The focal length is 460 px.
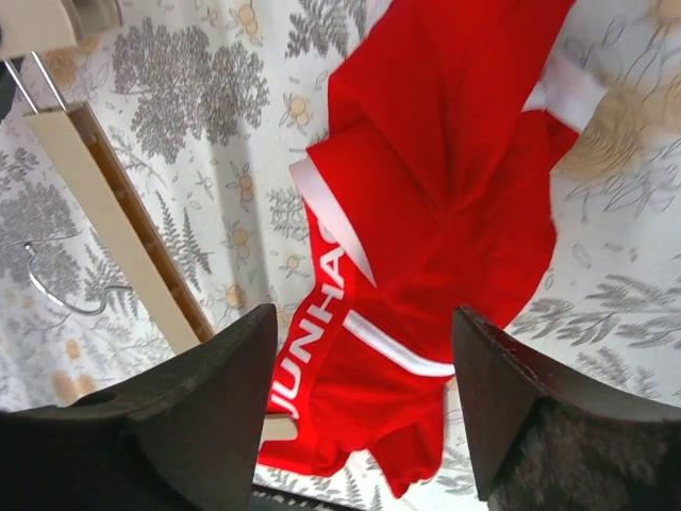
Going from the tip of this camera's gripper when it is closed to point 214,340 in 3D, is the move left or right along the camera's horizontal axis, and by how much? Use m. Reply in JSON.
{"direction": "left", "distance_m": 0.037}

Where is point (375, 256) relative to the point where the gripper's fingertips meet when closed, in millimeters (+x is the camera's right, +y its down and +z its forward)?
(8, -19, 53)

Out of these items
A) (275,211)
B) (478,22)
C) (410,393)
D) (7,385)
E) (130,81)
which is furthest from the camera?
(7,385)

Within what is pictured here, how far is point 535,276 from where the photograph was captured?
191 millimetres

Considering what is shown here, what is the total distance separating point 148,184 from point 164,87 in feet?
0.23

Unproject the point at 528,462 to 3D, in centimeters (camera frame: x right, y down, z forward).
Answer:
(3.2, 3.5, 7.6)

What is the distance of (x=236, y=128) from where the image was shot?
29.1 cm

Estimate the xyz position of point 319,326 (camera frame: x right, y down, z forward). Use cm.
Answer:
(-1.1, 4.0, 26.2)

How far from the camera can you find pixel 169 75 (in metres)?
0.31

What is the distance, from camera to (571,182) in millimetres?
207

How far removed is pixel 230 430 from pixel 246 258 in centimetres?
22.0

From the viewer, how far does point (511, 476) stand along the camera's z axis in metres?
0.09

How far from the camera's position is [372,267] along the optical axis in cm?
20.2

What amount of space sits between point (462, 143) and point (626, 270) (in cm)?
10.0

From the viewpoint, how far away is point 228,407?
9.8cm

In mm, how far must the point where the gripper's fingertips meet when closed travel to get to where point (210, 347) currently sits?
56

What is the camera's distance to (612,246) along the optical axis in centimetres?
20.5

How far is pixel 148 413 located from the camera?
0.216 feet

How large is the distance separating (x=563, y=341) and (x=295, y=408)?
15.1 cm

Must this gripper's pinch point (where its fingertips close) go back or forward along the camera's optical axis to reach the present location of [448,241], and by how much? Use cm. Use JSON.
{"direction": "forward", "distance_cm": 5.3}

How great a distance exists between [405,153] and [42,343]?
44.1 cm

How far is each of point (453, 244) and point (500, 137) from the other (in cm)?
5.0

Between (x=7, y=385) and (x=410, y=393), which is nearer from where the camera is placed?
(x=410, y=393)

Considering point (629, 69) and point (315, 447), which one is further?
point (315, 447)

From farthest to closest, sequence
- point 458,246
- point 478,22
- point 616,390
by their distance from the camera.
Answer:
point 458,246 > point 478,22 > point 616,390

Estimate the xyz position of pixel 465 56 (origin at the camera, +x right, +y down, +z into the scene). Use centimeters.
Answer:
(4.9, -7.8, 17.9)

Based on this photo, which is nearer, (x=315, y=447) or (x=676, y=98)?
(x=676, y=98)
